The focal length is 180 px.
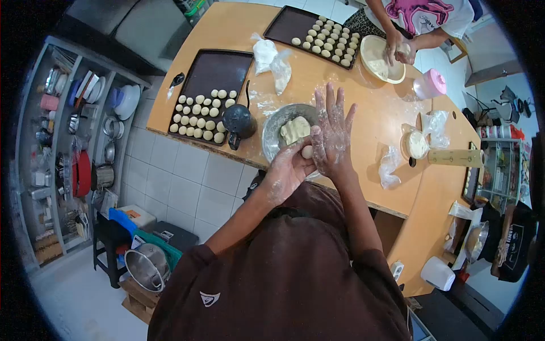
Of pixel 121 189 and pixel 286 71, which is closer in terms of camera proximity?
pixel 286 71

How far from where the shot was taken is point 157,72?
4.243 ft

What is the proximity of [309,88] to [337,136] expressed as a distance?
36.0cm

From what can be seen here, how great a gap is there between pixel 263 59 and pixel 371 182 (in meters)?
0.591

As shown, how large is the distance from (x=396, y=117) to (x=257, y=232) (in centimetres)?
67.5

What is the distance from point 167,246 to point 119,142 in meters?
1.081

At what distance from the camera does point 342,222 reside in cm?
37.8

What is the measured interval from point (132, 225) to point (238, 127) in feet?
4.127

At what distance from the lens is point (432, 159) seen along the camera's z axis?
0.546m

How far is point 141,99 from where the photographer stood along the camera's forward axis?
3.823 feet

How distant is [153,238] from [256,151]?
1.043 meters

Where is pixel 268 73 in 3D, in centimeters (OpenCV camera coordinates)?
(-2.9, -38.3, 56.4)

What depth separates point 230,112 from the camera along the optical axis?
44.9 centimetres

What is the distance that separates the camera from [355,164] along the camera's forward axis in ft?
1.874

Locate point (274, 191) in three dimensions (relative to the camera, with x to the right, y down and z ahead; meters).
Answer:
(-0.003, 0.025, 0.304)

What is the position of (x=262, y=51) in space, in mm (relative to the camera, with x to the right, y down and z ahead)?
(-51, -449, 507)

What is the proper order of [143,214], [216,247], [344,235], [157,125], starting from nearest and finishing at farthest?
[216,247]
[344,235]
[157,125]
[143,214]

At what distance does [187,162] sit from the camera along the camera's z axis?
131.3cm

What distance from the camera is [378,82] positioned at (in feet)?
1.798

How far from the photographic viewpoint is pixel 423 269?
629 millimetres

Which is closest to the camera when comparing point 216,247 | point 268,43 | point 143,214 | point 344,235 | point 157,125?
point 216,247

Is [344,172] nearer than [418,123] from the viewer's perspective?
Yes

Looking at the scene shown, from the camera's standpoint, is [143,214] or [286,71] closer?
[286,71]
